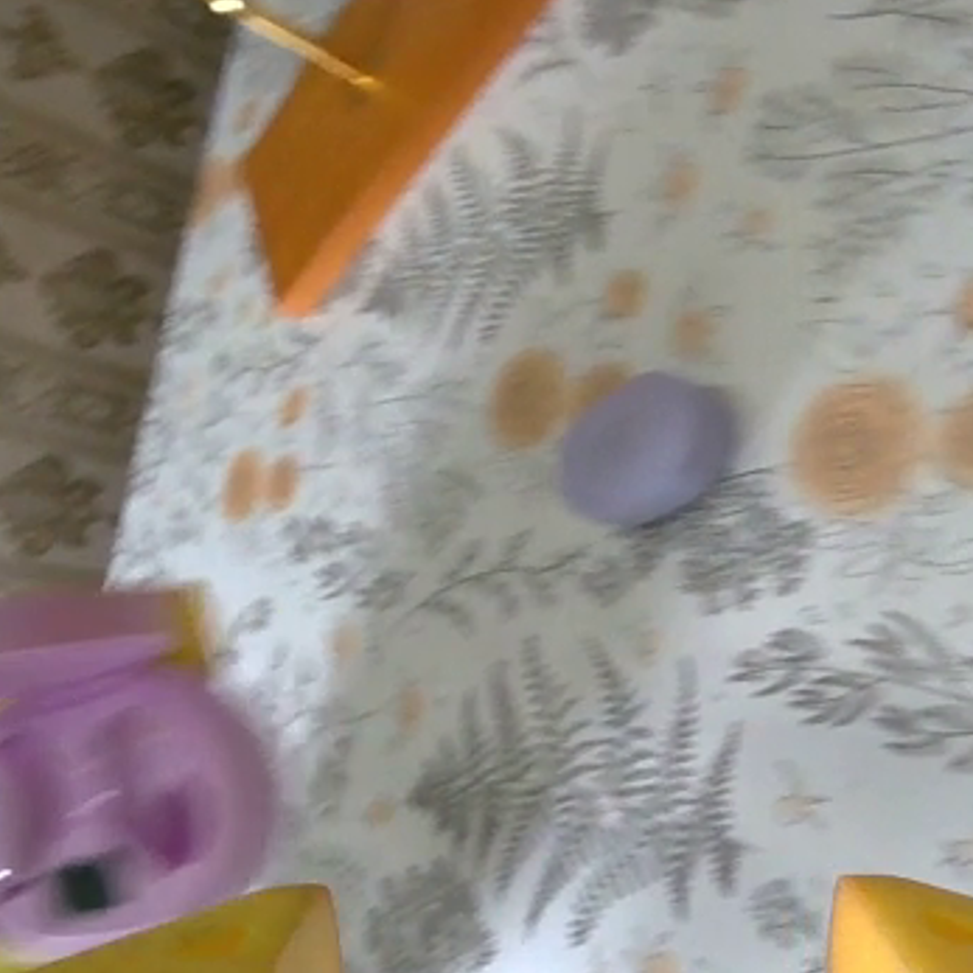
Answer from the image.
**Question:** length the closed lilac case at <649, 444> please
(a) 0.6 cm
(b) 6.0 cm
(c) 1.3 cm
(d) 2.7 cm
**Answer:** (b) 6.0 cm

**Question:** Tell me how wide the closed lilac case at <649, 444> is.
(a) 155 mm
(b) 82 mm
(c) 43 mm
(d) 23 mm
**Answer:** (c) 43 mm

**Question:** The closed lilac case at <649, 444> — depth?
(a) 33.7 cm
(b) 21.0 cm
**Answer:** (a) 33.7 cm

